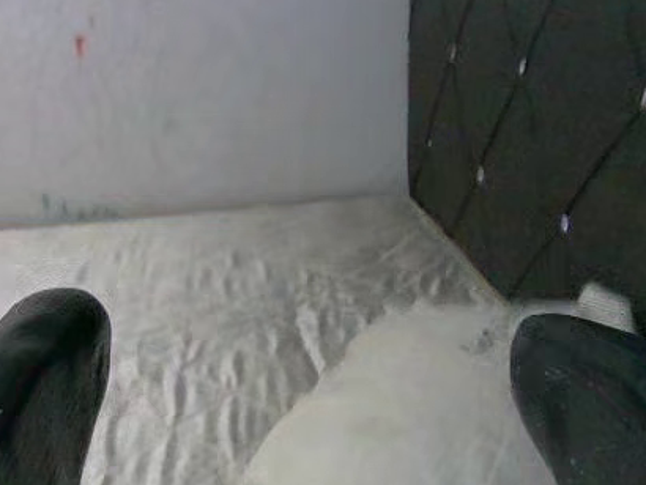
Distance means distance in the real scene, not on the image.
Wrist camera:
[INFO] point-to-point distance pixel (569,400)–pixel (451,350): 51.6 cm
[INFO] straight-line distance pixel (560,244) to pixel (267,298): 45.6 cm
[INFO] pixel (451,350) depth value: 59.0 cm
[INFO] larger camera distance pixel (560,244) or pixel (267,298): pixel (267,298)
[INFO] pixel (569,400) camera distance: 8.7 cm
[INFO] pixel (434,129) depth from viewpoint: 125.6 cm
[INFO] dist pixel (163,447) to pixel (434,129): 80.9 cm
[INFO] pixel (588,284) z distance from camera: 76.2 cm
